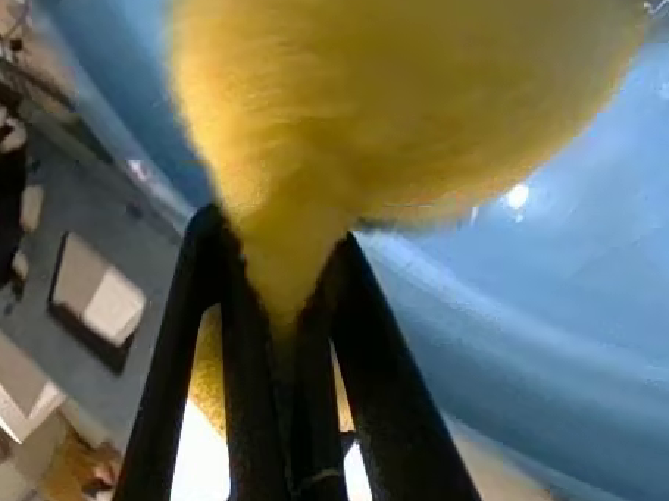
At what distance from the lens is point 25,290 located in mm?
461

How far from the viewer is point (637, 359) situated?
0.188 metres

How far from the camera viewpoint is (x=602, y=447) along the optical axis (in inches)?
7.43

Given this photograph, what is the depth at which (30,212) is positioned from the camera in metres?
0.428

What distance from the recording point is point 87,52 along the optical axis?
195mm

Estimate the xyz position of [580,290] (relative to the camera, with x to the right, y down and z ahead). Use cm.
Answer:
(4.5, 0.8, 18.8)

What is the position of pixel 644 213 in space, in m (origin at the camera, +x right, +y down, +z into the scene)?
(0.051, -0.006, 0.169)

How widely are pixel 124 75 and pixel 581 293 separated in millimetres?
103

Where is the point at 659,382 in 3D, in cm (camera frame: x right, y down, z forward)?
(5.9, 2.5, 18.6)

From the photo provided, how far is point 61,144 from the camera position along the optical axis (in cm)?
39.3

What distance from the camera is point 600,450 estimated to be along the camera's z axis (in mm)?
189

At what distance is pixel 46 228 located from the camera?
0.429 meters

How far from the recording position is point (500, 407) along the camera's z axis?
19.9 centimetres
